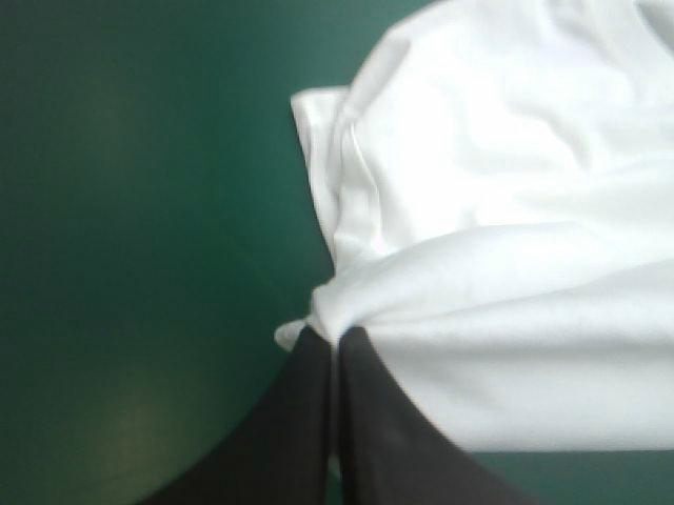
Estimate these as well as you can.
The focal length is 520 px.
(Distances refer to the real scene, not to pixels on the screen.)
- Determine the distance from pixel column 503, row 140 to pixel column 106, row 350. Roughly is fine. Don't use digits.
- Twenty-four centimetres.
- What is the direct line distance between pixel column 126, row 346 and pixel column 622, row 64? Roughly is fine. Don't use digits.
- Thirty-one centimetres.
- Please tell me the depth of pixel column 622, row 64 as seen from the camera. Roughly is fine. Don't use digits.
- Twenty-nine centimetres.
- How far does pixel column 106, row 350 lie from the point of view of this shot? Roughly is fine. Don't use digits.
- Twenty-eight centimetres.
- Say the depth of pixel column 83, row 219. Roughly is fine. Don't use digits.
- Thirty centimetres.
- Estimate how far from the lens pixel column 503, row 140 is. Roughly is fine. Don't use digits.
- Twenty-seven centimetres.
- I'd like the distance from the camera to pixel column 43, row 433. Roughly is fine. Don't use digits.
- Twenty-eight centimetres.
